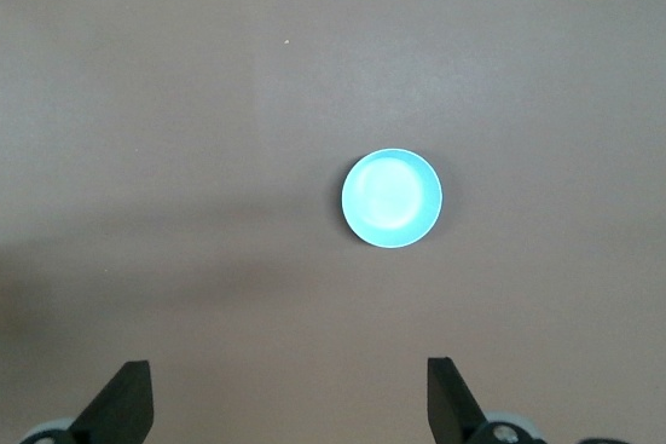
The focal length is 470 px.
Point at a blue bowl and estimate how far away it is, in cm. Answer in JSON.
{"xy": [392, 191], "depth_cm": 59.8}
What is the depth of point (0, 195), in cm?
60.1
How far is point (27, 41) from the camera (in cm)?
57.6
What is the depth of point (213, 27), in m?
0.57
